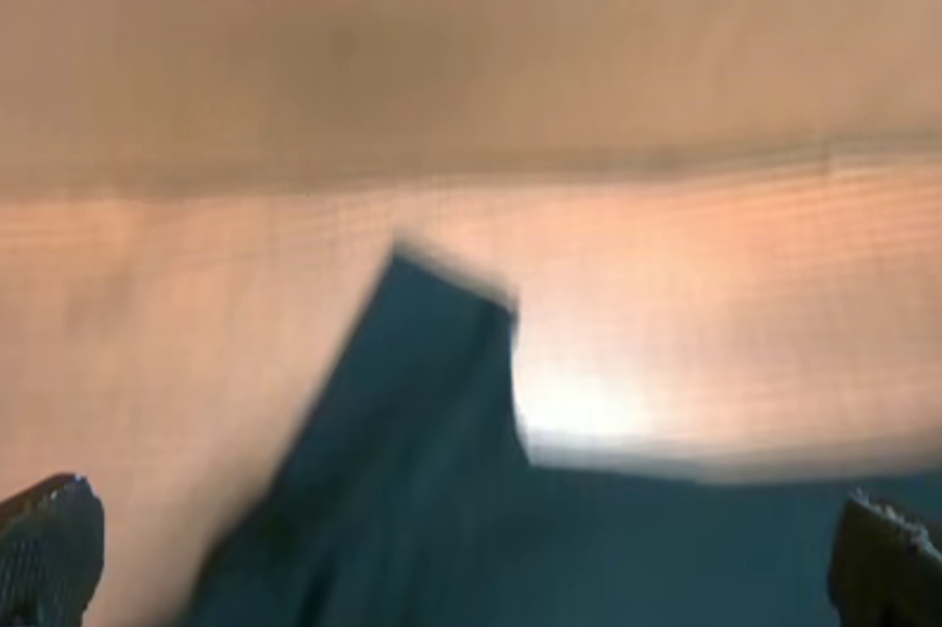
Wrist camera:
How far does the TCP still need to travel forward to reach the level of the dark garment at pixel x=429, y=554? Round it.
0.20m

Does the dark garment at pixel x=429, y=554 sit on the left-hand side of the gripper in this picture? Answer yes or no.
yes

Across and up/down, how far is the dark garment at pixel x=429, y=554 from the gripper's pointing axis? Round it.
left 0.02m; down 0.23m

